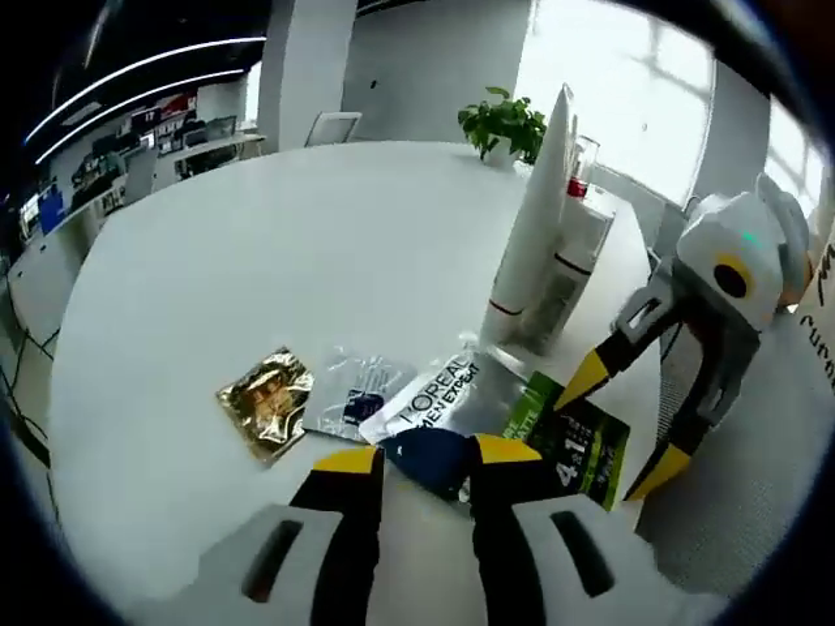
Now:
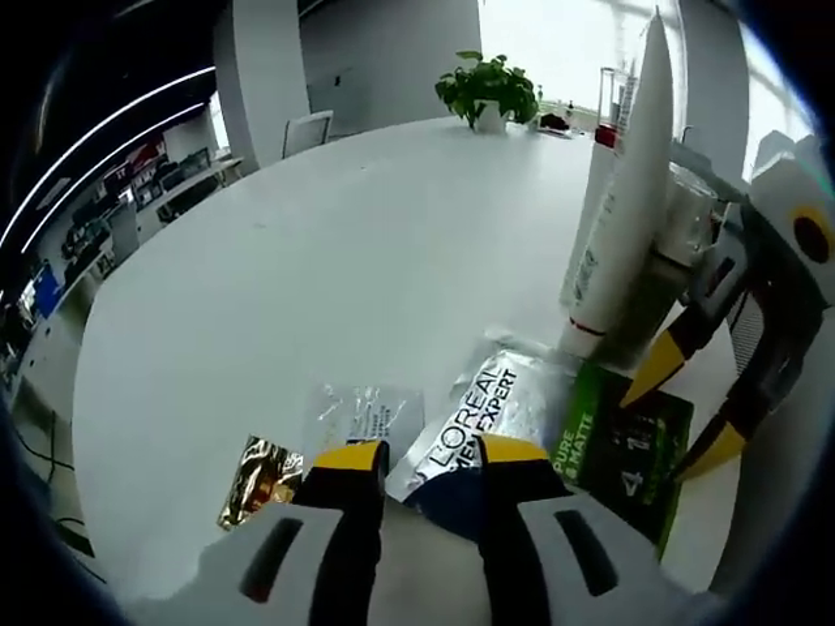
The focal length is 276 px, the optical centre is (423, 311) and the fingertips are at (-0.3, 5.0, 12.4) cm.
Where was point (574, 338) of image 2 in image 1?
[494, 317]
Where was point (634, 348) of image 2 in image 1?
[545, 336]
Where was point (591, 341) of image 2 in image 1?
[506, 320]
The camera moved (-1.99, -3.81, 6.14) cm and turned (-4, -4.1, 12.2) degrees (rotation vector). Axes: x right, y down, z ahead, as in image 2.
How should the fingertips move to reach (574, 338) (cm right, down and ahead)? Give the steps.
Same point in image 1: (494, 317)
Lens distortion: too large to triangulate
Estimated depth: about 13.7 cm
Right of the camera: about 8.4 cm
Down from the camera: about 1.5 cm
From the fingertips = (right, down, depth) - fingertips = (8.4, 1.5, 13.7) - (-0.3, 5.0, 12.4) = (8.7, -3.5, 1.3) cm
Between the fingers? no
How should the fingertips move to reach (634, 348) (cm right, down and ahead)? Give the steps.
Same point in image 1: (545, 336)
Lens distortion: too large to triangulate
Estimated depth: about 13.0 cm
Right of the camera: about 12.8 cm
Down from the camera: about 2.2 cm
From the fingertips = (right, down, depth) - fingertips = (12.8, 2.2, 13.0) - (-0.3, 5.0, 12.4) = (13.1, -2.8, 0.6) cm
Between the fingers? no
